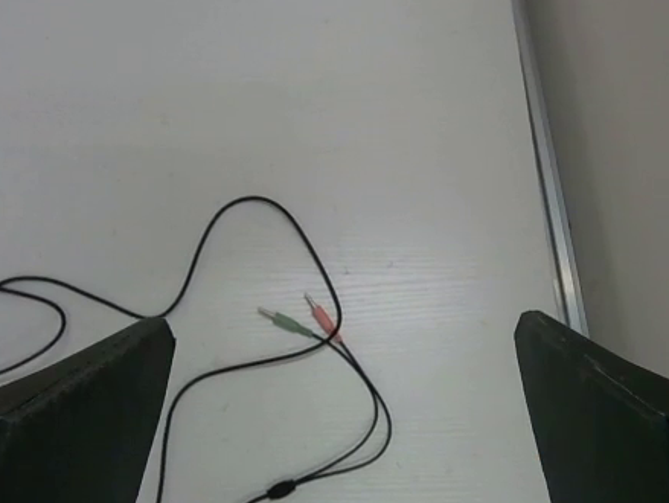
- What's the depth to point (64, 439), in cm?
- 9.9 centimetres
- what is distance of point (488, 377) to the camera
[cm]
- 48.5 centimetres
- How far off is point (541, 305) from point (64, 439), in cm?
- 46.2 centimetres
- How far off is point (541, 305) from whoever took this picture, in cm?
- 50.4 centimetres
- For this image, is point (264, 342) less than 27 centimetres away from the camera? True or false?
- False
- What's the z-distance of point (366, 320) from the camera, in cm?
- 49.2 centimetres
